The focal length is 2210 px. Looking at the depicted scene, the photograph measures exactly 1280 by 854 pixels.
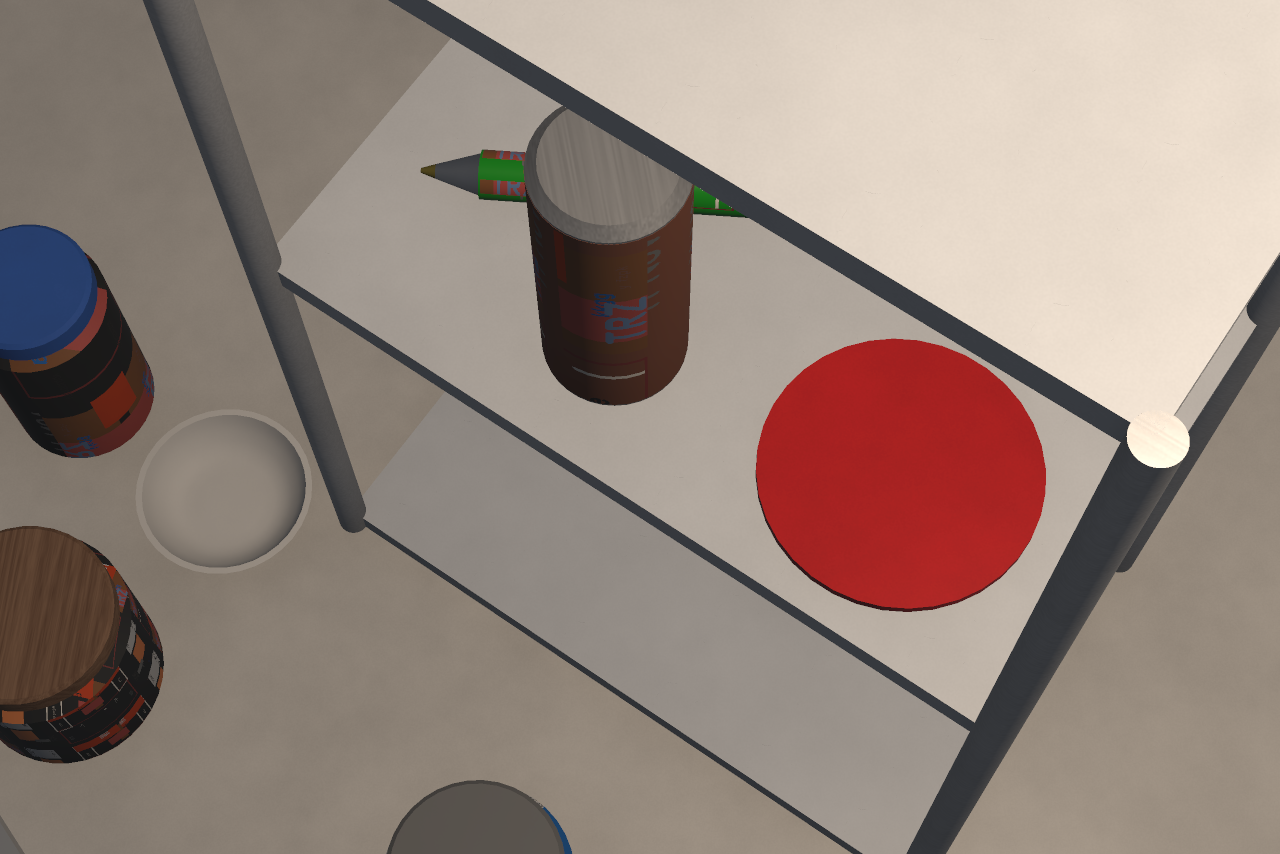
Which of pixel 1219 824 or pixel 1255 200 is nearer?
pixel 1255 200

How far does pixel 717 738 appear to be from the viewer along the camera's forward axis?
1.015 meters

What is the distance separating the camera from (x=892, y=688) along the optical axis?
1.024m

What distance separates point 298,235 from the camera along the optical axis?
32.30 inches

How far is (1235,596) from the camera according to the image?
1053mm

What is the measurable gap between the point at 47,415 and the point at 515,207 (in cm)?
31.6

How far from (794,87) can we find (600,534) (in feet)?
1.755

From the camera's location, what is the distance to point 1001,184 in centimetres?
52.9

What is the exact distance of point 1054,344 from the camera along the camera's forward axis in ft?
1.681

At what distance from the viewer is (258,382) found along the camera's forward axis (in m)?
1.098

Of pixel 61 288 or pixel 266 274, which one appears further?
pixel 61 288

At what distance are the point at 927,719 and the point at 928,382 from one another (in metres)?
0.274

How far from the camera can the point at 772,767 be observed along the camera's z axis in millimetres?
1010

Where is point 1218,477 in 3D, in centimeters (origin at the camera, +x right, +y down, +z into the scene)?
(28.2, 2.5, 107.7)

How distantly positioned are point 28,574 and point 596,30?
1.678 ft

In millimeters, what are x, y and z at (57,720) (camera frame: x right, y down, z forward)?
(-253, 128, 958)

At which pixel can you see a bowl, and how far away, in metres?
(223, 491), 1.072 metres

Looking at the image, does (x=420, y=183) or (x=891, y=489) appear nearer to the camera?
(x=891, y=489)

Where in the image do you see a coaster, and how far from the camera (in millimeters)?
[900,475], 778 millimeters
